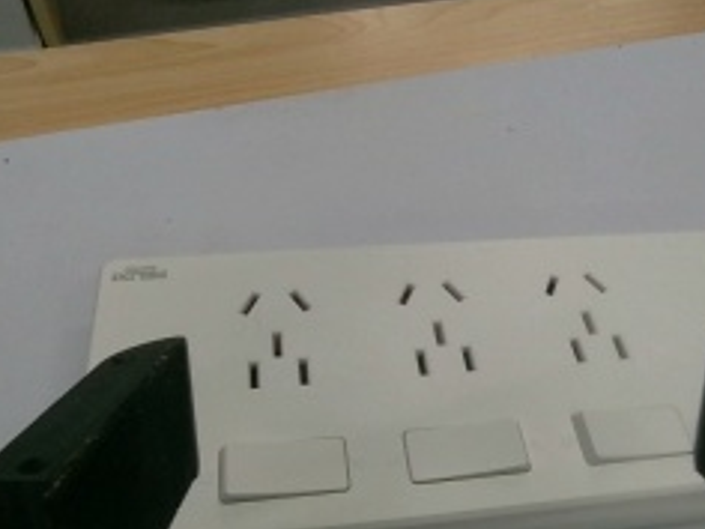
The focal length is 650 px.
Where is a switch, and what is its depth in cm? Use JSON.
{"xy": [279, 470], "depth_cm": 15.1}
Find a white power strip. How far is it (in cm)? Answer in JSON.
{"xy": [446, 387], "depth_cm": 16.9}
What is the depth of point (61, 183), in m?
0.236
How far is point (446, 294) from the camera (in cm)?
18.7
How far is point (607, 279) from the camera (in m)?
0.195
